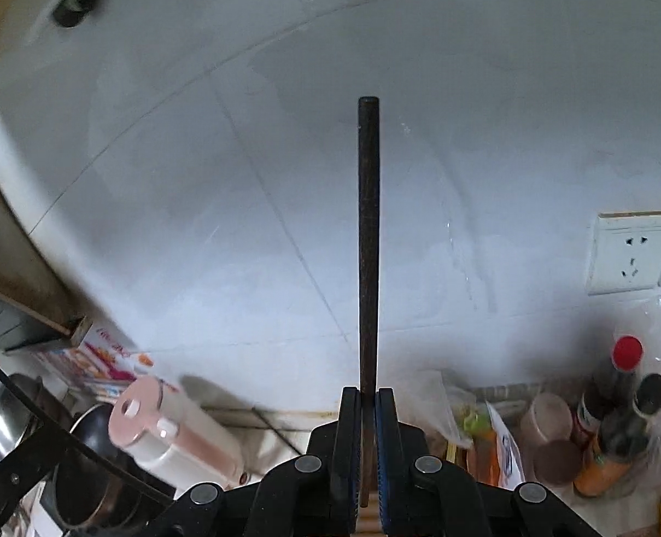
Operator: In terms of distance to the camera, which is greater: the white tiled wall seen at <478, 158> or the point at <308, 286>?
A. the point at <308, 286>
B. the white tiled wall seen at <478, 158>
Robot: A
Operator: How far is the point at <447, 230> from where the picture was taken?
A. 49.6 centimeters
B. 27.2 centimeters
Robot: B
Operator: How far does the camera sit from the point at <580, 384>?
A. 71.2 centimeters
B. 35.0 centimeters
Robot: B
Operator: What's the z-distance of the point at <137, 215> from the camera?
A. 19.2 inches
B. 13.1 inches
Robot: B
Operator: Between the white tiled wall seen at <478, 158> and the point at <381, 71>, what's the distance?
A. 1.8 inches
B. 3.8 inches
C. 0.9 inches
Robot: B
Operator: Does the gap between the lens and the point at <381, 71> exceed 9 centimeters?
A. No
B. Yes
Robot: B
